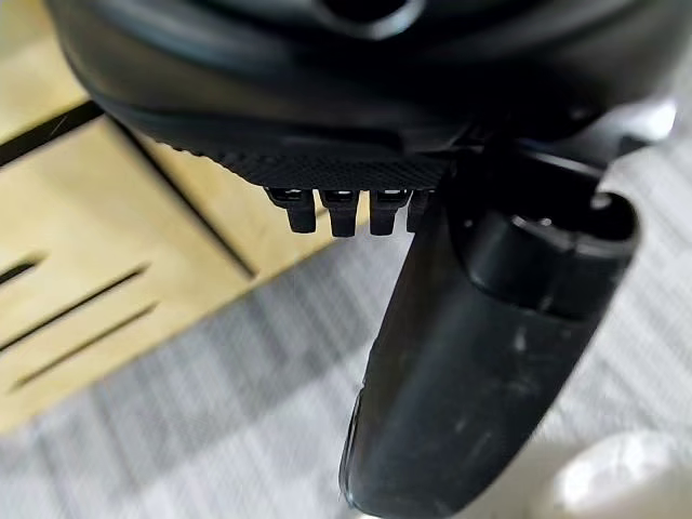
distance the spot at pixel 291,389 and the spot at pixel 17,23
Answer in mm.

Approximately 545 mm.

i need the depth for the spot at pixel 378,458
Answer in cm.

8.0 cm or so.

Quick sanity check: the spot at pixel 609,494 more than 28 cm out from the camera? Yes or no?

yes

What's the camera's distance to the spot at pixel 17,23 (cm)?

I'd estimate 14.3 cm.

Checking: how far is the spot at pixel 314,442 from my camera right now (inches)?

The depth is 21.9 in.

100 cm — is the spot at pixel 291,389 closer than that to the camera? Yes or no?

yes

